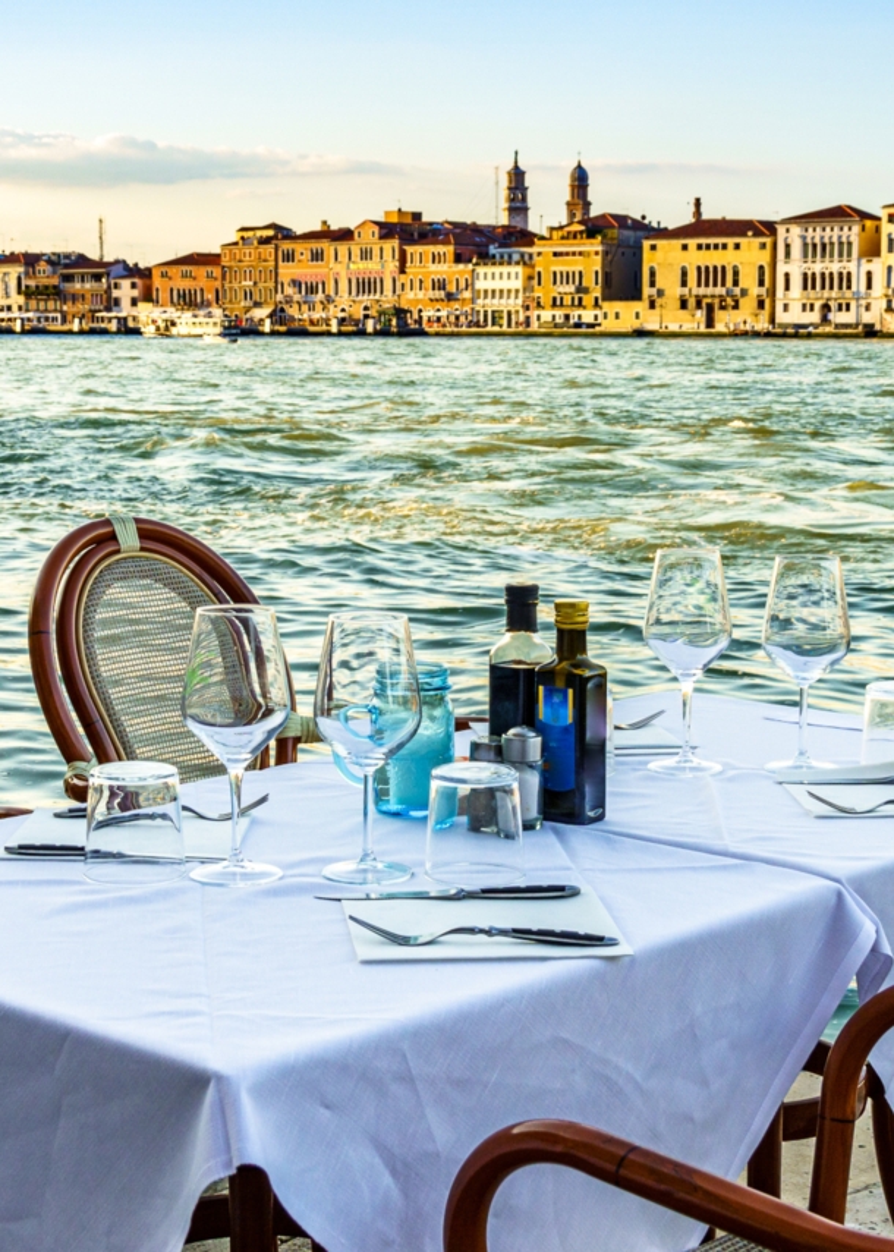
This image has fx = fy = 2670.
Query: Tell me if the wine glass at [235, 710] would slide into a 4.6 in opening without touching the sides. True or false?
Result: True
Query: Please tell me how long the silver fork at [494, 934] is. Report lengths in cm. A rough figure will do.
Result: About 20 cm
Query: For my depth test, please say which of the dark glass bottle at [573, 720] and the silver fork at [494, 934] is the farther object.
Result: The dark glass bottle
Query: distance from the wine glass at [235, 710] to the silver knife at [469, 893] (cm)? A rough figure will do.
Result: About 24 cm
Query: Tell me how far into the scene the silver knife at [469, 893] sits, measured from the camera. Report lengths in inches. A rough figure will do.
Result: About 82 in
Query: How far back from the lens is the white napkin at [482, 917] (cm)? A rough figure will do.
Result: About 204 cm
